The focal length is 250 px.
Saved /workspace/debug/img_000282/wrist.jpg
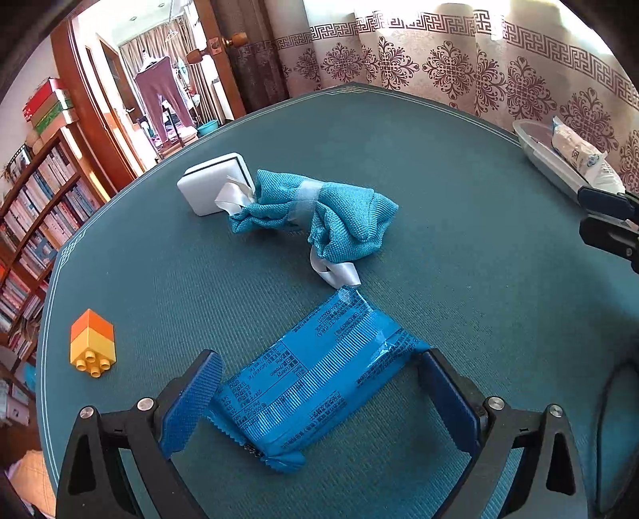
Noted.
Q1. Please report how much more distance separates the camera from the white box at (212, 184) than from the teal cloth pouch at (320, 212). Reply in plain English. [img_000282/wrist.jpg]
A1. From the viewpoint, the white box at (212, 184) is farther than the teal cloth pouch at (320, 212) by approximately 4.7 cm.

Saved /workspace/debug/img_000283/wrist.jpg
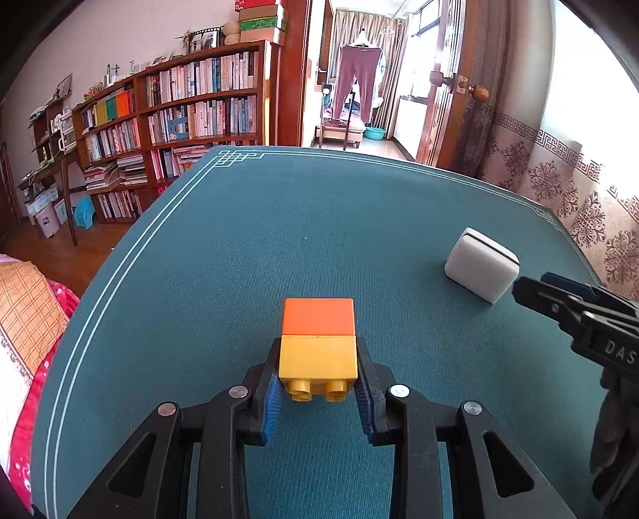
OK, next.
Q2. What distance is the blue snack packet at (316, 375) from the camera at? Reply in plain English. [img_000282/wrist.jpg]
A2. The z-distance from the camera to the blue snack packet at (316, 375) is 9.8 cm.

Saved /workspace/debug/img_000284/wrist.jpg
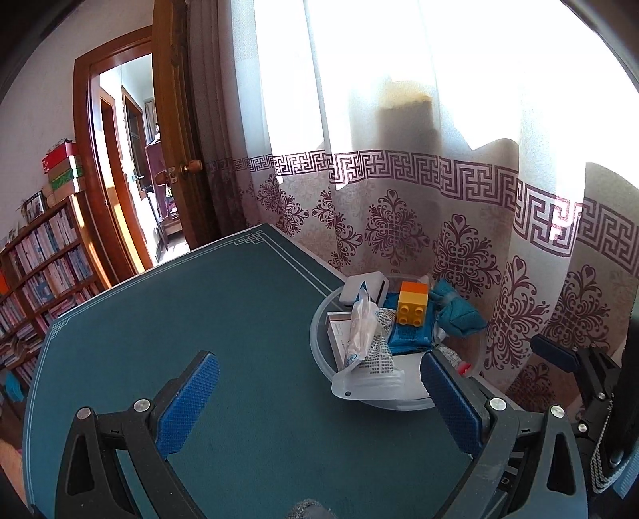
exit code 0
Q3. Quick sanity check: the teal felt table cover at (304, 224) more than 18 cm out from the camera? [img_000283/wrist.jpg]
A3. Yes

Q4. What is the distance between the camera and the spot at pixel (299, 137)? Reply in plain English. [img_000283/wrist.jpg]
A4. The spot at pixel (299, 137) is at a depth of 124.1 cm.

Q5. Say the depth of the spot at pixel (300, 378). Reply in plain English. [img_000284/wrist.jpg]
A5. The camera sees the spot at pixel (300, 378) at a depth of 28.2 cm.

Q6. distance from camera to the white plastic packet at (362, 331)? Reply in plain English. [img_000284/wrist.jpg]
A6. The white plastic packet at (362, 331) appears at a camera distance of 24.5 cm.

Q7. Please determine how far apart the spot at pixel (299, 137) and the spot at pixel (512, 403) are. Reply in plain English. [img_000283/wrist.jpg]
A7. distance from the spot at pixel (299, 137) to the spot at pixel (512, 403) is roughly 146.7 cm

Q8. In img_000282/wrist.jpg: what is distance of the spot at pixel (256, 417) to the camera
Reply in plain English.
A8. The spot at pixel (256, 417) is at a depth of 9.0 cm.

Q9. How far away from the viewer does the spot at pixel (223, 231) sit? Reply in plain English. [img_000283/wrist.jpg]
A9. From where the picture was taken, the spot at pixel (223, 231) is about 22.2 cm away.

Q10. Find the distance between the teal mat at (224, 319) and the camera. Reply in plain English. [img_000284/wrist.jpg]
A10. From where the picture was taken, the teal mat at (224, 319) is about 37.8 cm away.

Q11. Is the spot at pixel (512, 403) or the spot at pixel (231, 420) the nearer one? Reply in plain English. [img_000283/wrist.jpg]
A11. In the depth comparison of the spot at pixel (512, 403) and the spot at pixel (231, 420), the closer one is the spot at pixel (231, 420).

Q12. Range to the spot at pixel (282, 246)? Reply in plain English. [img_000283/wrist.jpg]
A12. The range from the camera to the spot at pixel (282, 246) is 21.2 cm.

